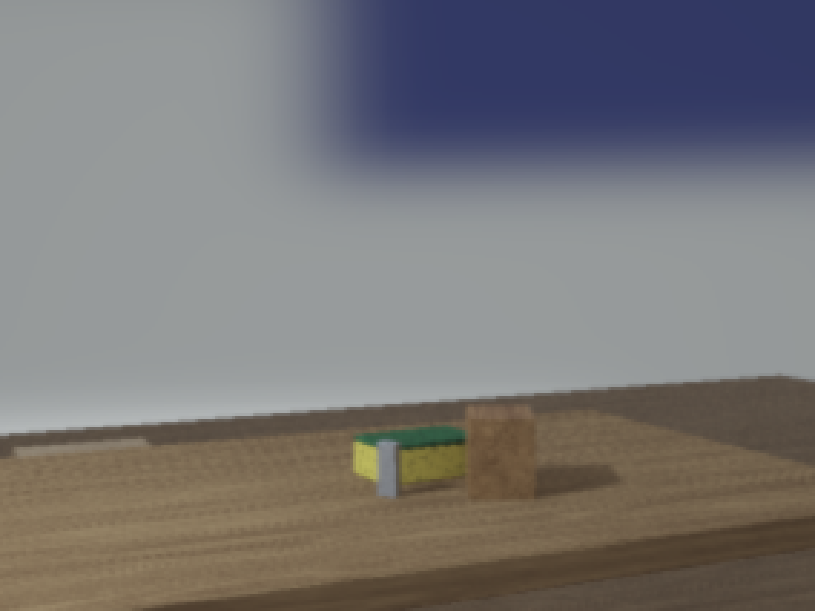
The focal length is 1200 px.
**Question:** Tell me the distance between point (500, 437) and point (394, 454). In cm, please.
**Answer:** 9.5

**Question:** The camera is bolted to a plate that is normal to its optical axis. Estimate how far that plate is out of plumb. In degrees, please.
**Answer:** 4

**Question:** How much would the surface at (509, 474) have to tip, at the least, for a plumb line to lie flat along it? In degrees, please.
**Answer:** 0

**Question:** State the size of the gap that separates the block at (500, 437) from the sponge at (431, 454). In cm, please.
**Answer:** 1.5

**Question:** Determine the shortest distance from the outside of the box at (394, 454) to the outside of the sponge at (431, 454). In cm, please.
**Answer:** 3.0

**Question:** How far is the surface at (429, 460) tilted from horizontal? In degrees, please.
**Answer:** 89

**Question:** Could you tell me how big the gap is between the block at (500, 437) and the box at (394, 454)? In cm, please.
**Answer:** 6.1

